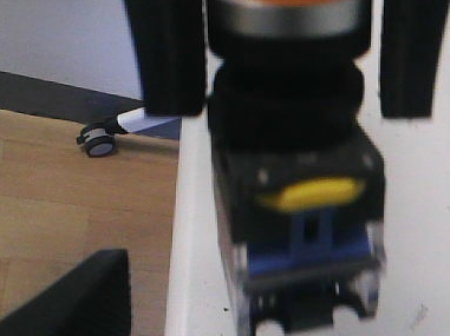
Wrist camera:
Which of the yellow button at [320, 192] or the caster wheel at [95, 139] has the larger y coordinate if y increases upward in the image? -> The caster wheel.
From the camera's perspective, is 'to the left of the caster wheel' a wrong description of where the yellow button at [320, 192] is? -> Yes.
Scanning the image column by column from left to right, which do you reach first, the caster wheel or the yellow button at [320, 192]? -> The caster wheel.
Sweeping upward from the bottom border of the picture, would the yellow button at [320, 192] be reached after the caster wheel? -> No.
